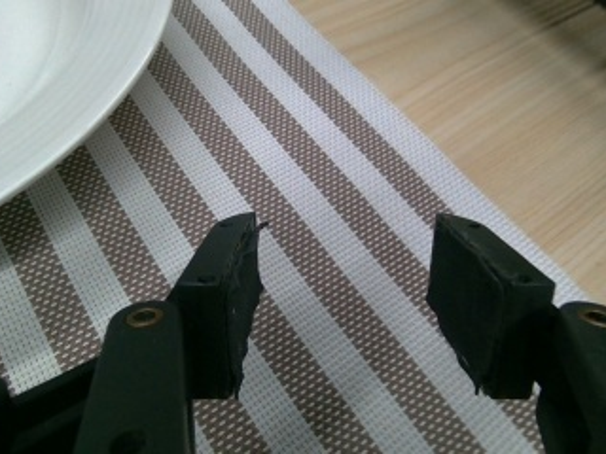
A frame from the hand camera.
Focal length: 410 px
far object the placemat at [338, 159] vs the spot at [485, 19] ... The spot at [485, 19]
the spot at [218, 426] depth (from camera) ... 0.104 m
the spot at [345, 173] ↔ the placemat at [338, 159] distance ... 0.006 m
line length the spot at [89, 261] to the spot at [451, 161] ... 0.125 m
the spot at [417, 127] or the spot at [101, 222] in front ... The spot at [101, 222]
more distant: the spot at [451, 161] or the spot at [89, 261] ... The spot at [451, 161]
